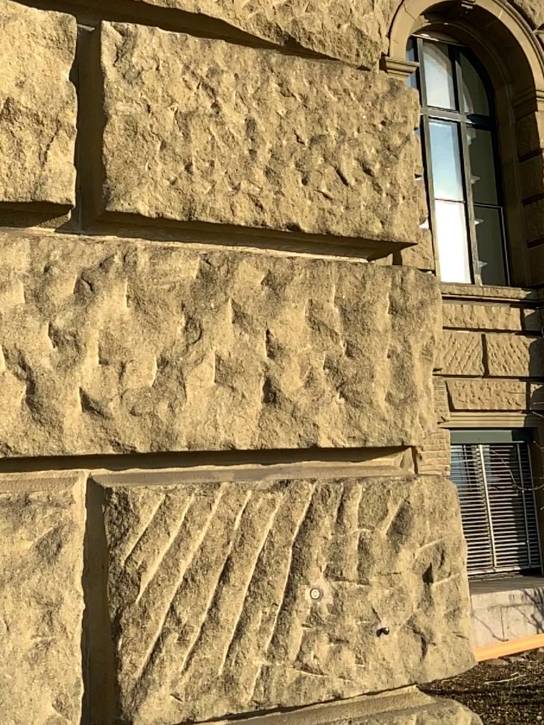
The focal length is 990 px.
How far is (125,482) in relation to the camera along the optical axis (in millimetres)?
2038

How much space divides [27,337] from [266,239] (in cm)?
60

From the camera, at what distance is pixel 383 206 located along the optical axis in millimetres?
2410

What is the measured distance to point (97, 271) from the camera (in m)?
2.02

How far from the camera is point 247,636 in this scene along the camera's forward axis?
207cm

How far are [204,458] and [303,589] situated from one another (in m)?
0.34

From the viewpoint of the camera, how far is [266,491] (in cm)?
216

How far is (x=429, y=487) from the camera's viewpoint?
2319mm

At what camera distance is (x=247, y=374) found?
84.7 inches

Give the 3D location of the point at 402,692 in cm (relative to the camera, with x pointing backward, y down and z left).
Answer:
(-225, 72, -28)

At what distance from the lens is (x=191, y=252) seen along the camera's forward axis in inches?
84.0

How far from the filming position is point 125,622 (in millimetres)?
1956

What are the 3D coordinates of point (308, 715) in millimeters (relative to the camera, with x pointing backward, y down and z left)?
(-2136, 726, -74)

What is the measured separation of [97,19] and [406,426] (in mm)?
1154

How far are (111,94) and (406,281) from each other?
820 mm

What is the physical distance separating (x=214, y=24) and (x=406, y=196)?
24.8 inches

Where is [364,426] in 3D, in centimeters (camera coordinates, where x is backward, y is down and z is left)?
(-228, 14, -21)
